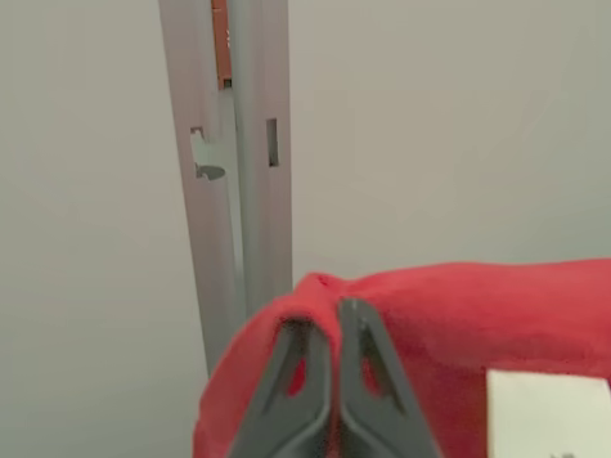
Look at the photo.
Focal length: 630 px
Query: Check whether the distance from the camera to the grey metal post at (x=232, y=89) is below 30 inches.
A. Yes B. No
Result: A. Yes
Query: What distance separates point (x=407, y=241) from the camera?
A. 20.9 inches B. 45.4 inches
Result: A. 20.9 inches
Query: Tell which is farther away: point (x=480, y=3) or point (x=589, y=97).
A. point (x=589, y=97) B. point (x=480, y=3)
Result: A. point (x=589, y=97)
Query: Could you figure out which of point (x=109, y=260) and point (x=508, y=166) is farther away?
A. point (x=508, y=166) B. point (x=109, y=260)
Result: A. point (x=508, y=166)
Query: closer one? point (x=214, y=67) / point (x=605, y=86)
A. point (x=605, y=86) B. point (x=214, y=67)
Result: B. point (x=214, y=67)
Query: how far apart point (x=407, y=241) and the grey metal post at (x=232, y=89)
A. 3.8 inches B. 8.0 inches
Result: B. 8.0 inches
